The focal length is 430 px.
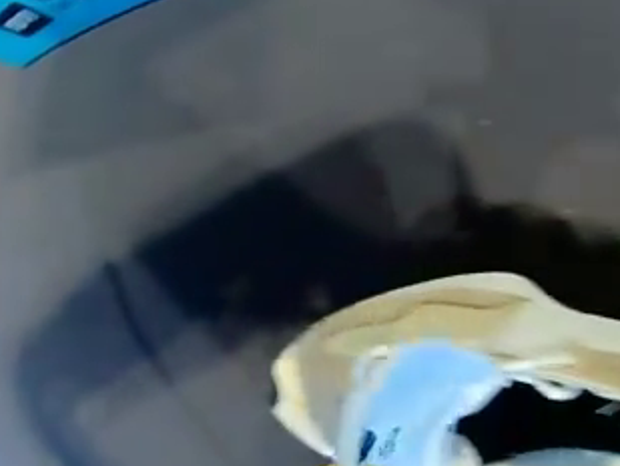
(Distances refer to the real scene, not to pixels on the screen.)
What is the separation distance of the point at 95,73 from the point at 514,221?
37.5cm

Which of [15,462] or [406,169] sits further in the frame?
[15,462]

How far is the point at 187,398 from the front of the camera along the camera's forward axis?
11.49 inches

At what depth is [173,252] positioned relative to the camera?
30.0 centimetres

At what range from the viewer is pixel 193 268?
0.293 meters

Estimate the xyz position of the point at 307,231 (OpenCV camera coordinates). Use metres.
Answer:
(-0.001, -0.001, 0.264)

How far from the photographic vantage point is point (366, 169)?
0.253 m

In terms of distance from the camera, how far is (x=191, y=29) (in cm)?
31.0

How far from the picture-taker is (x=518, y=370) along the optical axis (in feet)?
0.453

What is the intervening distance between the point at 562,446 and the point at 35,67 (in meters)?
0.602

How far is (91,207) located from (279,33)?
0.691 feet

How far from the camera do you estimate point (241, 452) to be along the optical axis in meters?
0.274

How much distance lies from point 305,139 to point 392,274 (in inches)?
3.97

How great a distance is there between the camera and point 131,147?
1.058ft

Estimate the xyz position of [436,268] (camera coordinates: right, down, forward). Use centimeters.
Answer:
(7.2, 1.9, 23.4)

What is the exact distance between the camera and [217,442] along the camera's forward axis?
28.1 cm

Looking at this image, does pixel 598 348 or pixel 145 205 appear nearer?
pixel 598 348

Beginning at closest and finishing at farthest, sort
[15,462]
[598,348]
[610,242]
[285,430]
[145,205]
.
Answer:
[598,348] < [610,242] < [285,430] < [145,205] < [15,462]

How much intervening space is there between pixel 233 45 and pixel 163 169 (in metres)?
0.106

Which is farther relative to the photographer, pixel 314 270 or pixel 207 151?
pixel 207 151

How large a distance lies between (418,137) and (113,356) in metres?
0.290

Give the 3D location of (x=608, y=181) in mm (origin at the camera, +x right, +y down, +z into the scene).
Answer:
(170, -37, 201)

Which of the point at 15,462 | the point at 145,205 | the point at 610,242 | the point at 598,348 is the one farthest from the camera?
the point at 15,462
